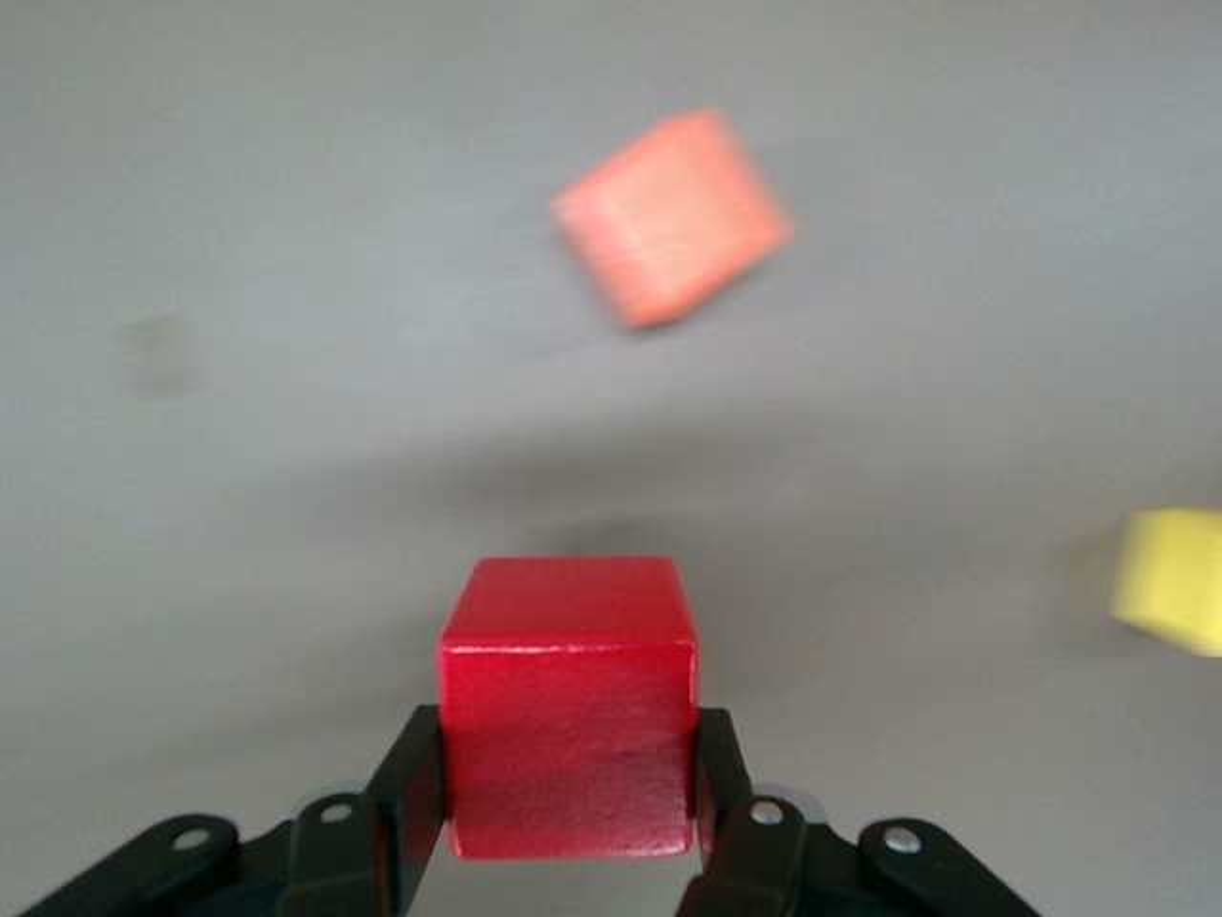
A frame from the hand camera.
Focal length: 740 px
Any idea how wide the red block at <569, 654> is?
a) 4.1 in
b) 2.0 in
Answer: b
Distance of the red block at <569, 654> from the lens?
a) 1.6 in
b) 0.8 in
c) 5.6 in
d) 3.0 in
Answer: c
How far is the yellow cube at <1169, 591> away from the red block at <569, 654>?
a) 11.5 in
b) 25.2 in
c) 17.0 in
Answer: a
